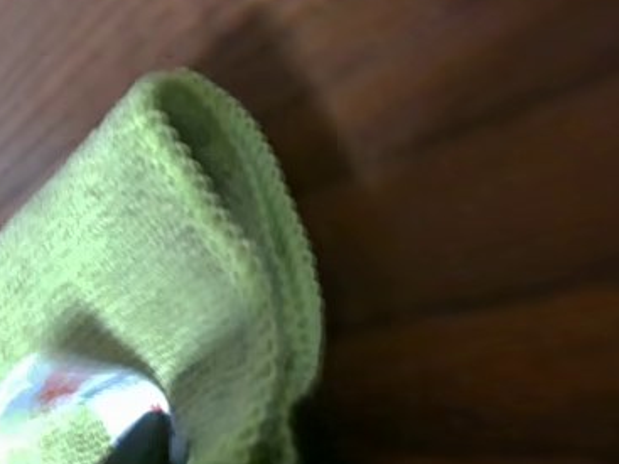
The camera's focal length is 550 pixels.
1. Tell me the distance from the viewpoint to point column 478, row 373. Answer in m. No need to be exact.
0.08
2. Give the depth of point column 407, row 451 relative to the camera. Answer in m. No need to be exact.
0.08
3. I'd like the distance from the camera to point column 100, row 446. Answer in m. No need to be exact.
0.10
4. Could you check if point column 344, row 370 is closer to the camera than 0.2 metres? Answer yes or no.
Yes
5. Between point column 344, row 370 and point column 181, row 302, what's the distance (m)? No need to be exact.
0.03
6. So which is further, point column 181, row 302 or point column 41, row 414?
point column 41, row 414
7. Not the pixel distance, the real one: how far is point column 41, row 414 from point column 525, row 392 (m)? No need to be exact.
0.10
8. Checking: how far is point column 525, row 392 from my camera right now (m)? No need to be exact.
0.08
